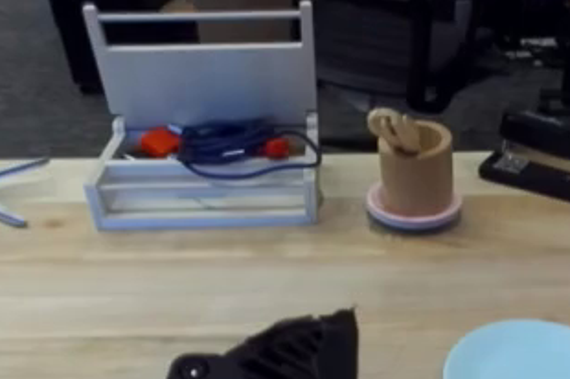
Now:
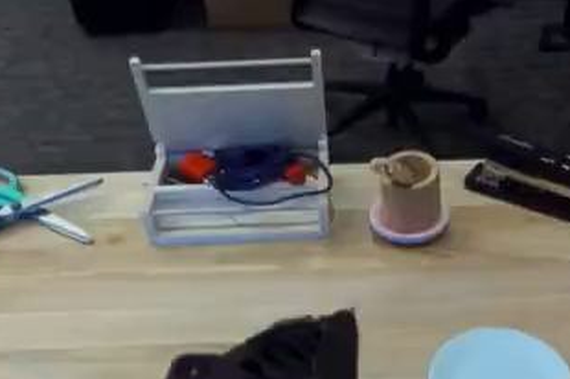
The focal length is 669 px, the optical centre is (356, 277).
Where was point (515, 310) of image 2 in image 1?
[550, 303]
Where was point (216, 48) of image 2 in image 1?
hidden
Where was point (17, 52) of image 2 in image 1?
[10, 108]
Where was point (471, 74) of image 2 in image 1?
[469, 136]
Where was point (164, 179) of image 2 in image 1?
[120, 154]
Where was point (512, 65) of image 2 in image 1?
hidden
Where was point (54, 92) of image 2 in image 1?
[43, 146]
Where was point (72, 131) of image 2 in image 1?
hidden
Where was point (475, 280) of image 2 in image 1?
[497, 270]
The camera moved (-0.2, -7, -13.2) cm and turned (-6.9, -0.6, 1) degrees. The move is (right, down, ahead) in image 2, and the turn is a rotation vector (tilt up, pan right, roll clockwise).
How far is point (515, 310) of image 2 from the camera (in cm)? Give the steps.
In image 1: (550, 303)
Lens distortion: small
Without the rotation = (550, 303) rotated by (6.9, 0.6, -1) degrees = (558, 219)
Shift in y = 219 - 310 = -91 px
Pixels from centre = 219 - 277 = -58 px
Depth = (focal length * move down - pixels from centre * move ahead) / shift = (669 * (-7) - (-58) * (-13.2)) / (-91) = (-4683 - 765.6) / (-91) = -5448.6 / (-91) = 59.9 cm
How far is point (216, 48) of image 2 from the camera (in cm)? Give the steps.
In image 1: hidden, so can't triangulate
Depth by eye ≈ 305.7 cm
